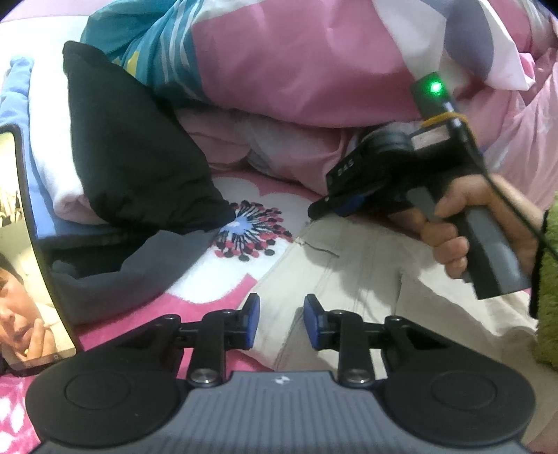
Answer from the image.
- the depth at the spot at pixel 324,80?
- Approximately 24.9 centimetres.
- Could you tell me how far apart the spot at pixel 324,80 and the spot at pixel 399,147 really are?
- Approximately 13.7 centimetres.
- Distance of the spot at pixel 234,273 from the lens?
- Approximately 23.9 centimetres.
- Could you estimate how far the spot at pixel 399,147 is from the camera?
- Approximately 17.3 centimetres.
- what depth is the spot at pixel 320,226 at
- Approximately 30.3 centimetres.
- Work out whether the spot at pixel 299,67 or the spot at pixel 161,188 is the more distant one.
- The spot at pixel 299,67.
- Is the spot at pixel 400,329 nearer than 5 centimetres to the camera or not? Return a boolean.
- False
